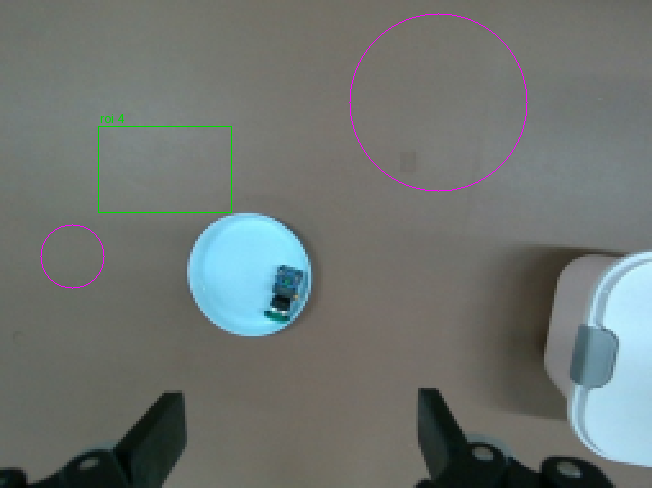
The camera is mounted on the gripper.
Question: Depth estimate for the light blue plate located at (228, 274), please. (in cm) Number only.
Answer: 59.7

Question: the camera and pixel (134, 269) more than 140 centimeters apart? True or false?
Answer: false

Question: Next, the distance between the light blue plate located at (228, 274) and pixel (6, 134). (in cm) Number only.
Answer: 40.4

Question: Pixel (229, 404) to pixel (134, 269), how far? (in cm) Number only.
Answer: 26.2

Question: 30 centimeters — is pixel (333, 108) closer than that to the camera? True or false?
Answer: false

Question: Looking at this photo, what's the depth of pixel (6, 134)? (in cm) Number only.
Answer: 60.1

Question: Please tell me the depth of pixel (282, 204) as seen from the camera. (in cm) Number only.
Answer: 57.6

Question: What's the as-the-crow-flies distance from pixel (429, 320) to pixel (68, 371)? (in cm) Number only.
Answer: 59.1

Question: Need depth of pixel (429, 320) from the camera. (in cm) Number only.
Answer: 58.0

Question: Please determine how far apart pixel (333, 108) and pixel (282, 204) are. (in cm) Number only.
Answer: 15.3

